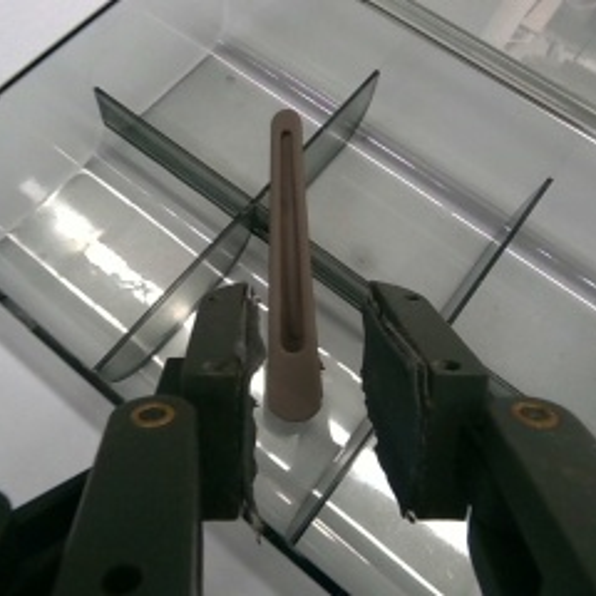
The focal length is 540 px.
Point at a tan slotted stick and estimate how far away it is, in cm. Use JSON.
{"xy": [289, 271], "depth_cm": 13.9}
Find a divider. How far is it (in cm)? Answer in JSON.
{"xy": [162, 147], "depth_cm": 15.9}
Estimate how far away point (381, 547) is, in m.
0.140
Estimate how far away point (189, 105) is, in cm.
18.4
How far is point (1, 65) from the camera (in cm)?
19.2
